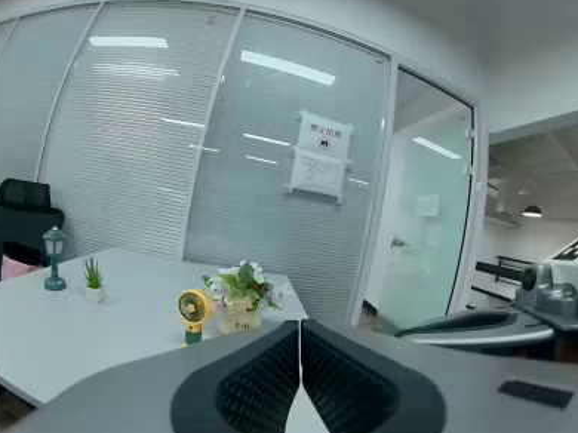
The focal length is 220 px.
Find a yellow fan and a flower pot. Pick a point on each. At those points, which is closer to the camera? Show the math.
Yellow fan: at (196, 303), depth ≈ 44.1 cm
Flower pot: at (231, 316), depth ≈ 54.7 cm
Depths: 44.1 < 54.7
Closer: yellow fan
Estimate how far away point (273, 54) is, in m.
1.218
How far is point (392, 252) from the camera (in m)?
2.200
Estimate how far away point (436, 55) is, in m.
1.508
